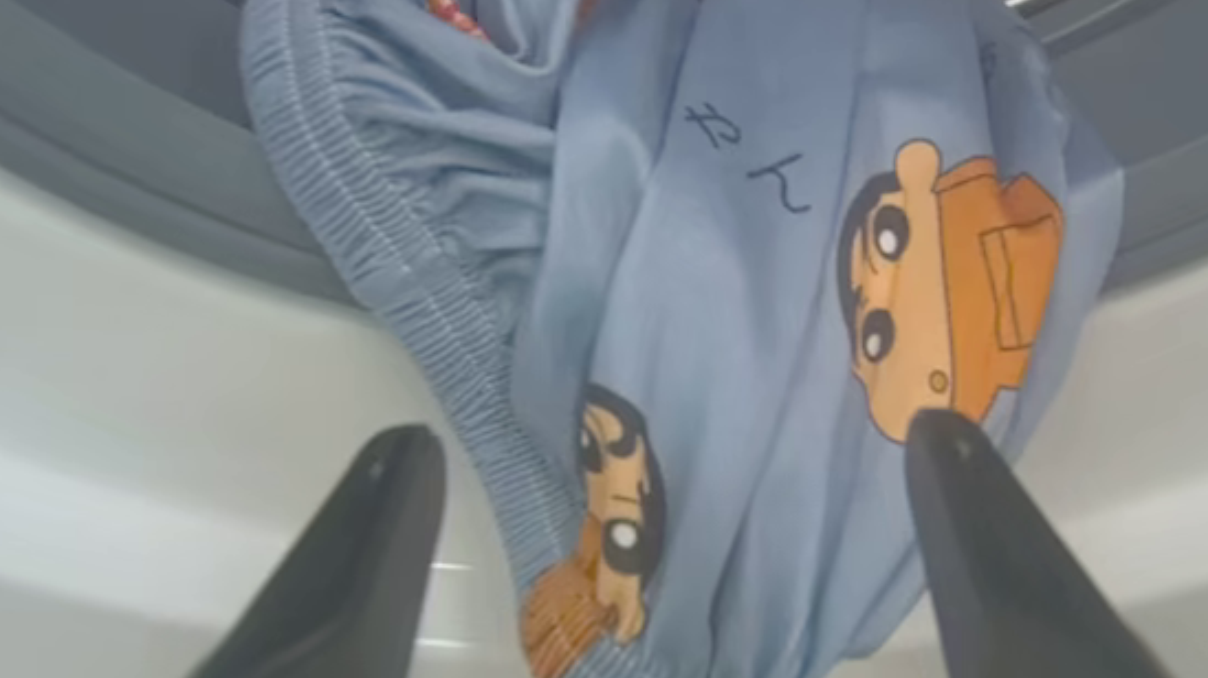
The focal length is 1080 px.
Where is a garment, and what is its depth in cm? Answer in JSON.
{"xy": [700, 175], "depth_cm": 15.5}
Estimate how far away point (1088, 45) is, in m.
0.210
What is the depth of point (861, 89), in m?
0.176
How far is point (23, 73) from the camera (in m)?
0.148
